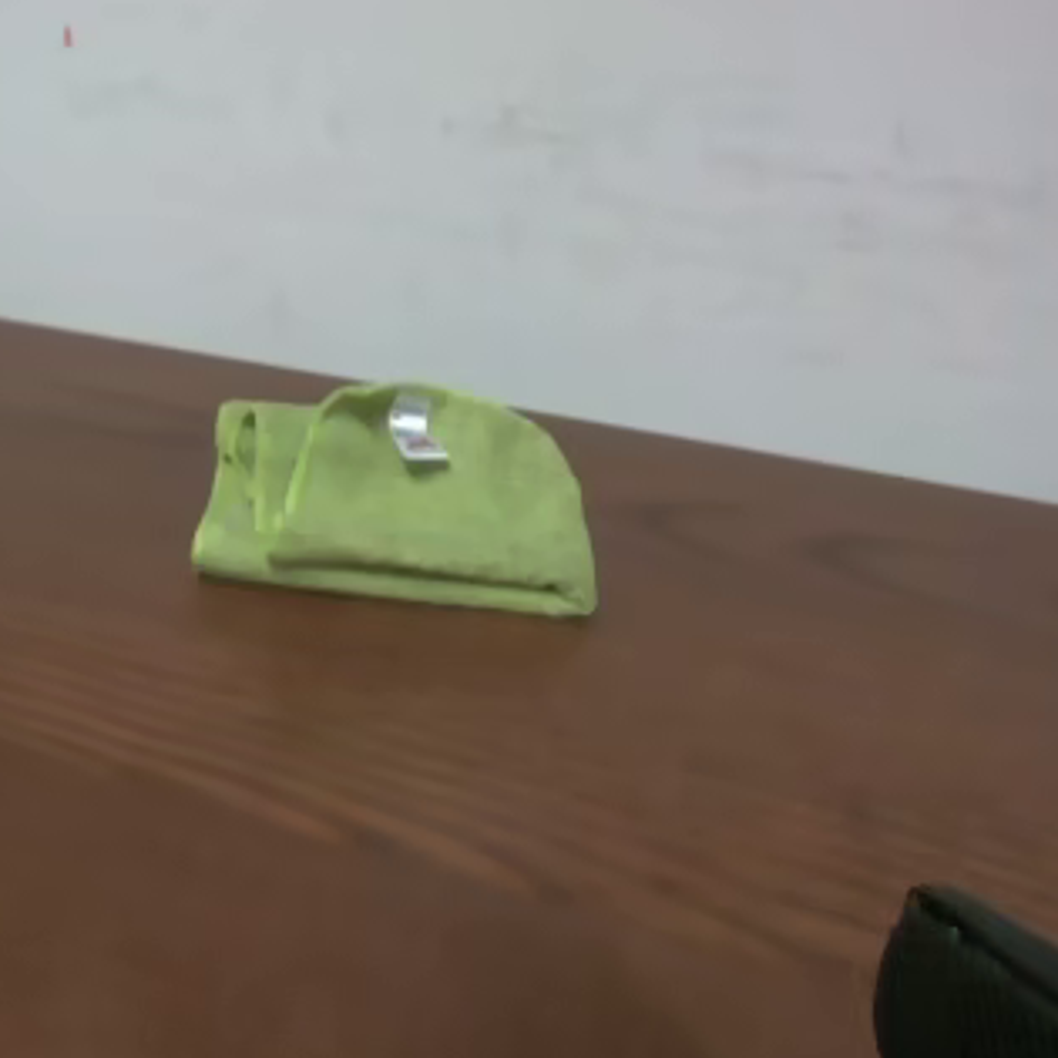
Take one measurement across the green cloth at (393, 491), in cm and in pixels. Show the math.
Real size ≈ 15.9 cm
Edge pixels: (221, 472), (582, 512)
Apparent size = √((582 − 221)² + (512 − 472)²) = 363 px
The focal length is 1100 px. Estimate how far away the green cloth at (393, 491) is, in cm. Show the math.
Depth = focal length × real size ÷ apparent size = 1100 × 15.9 ÷ 363 = 48.2 cm
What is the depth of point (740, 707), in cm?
40.8
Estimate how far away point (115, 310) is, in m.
0.730
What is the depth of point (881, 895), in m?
0.331
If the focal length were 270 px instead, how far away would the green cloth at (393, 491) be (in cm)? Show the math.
Depth = focal length × real size ÷ apparent size = 270 × 15.9 ÷ 363 = 11.8 cm
